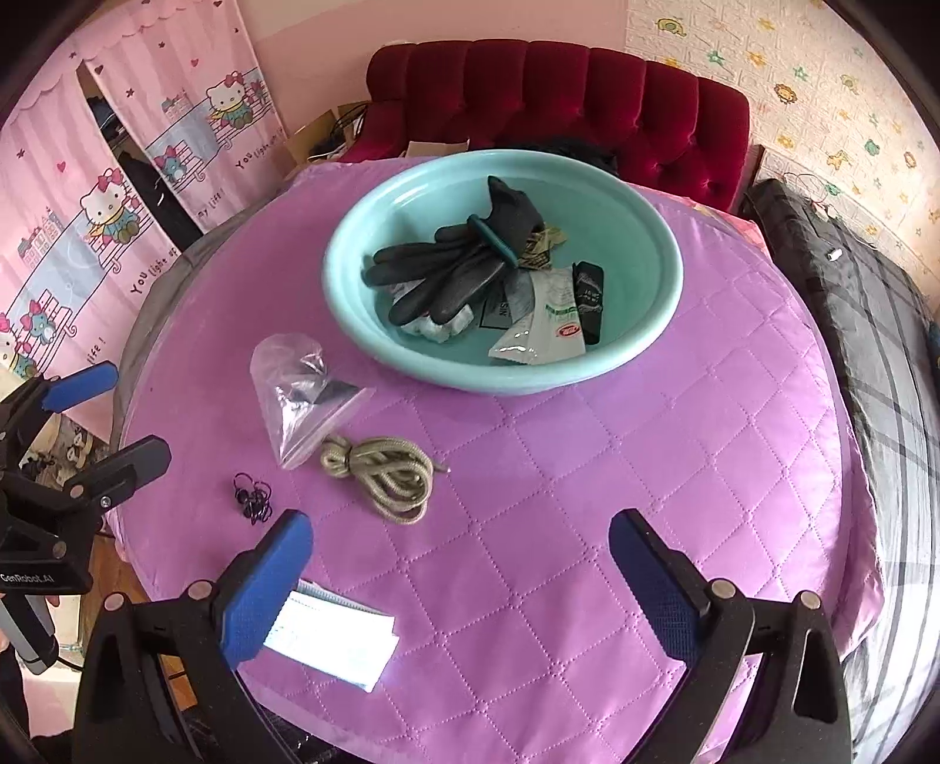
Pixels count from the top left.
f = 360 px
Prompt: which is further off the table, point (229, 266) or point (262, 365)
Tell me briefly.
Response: It's point (262, 365).

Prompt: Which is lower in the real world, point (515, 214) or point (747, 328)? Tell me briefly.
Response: Point (747, 328) is lower.

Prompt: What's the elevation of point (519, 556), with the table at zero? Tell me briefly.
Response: Its height is 0.0 centimetres.

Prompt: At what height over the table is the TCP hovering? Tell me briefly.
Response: The drop is 12.5 centimetres.

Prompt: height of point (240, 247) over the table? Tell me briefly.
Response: It's 3.3 centimetres up.

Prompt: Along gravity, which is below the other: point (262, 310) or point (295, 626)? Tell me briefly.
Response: It's point (262, 310).

